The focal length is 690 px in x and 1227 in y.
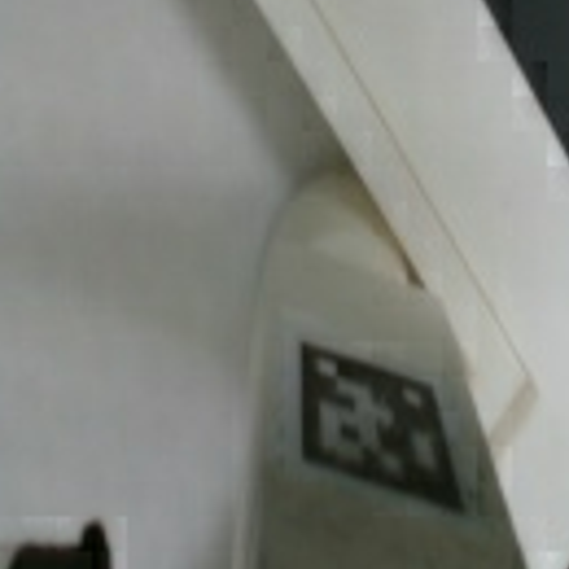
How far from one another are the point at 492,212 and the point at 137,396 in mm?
84

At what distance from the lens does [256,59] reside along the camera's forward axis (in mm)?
148

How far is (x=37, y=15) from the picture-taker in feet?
0.485

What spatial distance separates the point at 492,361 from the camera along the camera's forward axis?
131 millimetres

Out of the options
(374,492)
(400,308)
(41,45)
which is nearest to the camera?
(374,492)

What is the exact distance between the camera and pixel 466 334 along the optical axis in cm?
13.0

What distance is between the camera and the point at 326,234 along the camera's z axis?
133 mm

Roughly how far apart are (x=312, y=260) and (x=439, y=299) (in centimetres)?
2.5

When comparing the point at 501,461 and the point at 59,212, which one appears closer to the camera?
the point at 501,461

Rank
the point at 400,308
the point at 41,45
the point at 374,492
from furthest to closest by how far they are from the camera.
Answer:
the point at 41,45 > the point at 400,308 > the point at 374,492

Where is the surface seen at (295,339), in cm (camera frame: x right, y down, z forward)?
(0.2, 0.5, 10.2)

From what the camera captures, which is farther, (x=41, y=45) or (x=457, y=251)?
(x=41, y=45)

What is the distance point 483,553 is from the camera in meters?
0.079

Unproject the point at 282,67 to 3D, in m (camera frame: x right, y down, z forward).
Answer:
(0.000, -0.026, 0.148)

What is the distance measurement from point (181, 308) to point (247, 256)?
16mm

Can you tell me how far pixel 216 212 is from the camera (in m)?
0.154

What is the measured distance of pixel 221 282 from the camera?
157 millimetres

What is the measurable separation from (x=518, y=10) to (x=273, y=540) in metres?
0.102

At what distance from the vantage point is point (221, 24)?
0.147 metres

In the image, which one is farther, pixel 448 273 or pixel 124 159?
pixel 124 159

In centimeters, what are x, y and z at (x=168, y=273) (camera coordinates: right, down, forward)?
(-2.6, -0.1, 15.7)

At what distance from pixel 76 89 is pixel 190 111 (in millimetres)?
24

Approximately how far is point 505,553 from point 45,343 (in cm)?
11.4
